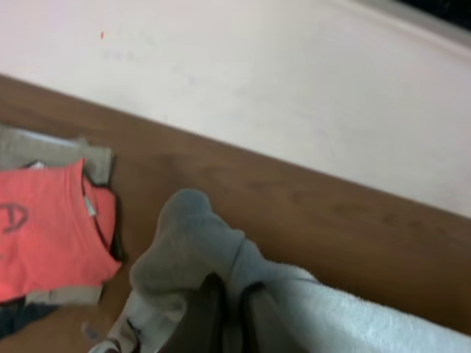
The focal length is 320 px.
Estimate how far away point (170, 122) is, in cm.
71.0
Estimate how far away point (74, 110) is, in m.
0.663
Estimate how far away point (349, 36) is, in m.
0.525
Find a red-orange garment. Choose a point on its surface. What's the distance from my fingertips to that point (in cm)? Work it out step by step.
Where the fingertips would meet: pixel (230, 290), depth: about 9.5 cm
Red-orange garment: pixel (13, 240), depth: about 37.6 cm
Ahead = object depth - fingertip depth = 37.6 - 9.5 = 28.1 cm
Right of the fingertips: about -26.1 cm
Down from the fingertips: about 4.2 cm
Straight-line distance = sqrt(ahead^2 + right^2 + down^2) = sqrt(28.1^2 + (-26.1)^2 + 4.2^2) = 38.6 cm
